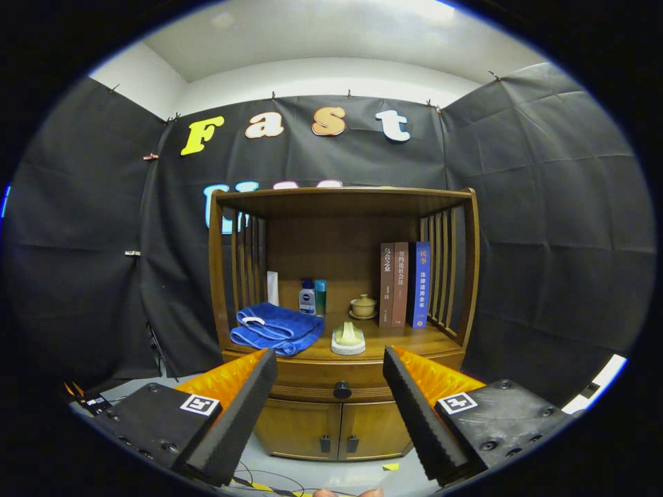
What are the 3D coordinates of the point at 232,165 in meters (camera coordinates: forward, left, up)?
(1.108, 0.554, 0.542)

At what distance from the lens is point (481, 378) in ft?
2.499

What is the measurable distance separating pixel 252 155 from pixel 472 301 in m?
1.266

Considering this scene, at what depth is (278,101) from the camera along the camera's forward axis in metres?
1.166

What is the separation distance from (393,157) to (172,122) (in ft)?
5.293

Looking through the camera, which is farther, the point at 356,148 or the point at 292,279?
the point at 356,148

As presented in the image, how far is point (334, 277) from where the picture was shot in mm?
748

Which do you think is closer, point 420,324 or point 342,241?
point 420,324

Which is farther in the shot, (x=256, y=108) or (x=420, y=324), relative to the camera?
(x=256, y=108)

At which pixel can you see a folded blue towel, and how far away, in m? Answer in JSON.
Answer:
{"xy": [276, 329], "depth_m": 0.459}

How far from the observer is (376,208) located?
0.571m

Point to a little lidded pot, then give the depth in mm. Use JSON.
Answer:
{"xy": [364, 306], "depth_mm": 636}

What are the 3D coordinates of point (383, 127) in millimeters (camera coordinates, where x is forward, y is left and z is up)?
(1168, -315, 851)

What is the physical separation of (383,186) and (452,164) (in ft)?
1.570

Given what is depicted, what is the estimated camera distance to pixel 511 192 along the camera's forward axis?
745 millimetres

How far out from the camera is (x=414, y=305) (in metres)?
0.560

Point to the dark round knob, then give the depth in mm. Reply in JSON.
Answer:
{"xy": [342, 391], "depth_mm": 390}

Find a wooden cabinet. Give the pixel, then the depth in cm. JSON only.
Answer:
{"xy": [340, 276], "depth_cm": 74.7}

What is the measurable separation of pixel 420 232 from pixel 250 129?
1184 mm

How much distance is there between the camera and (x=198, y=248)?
1049mm

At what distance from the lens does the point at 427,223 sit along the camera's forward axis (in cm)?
70.6

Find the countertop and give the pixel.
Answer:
[382,342]
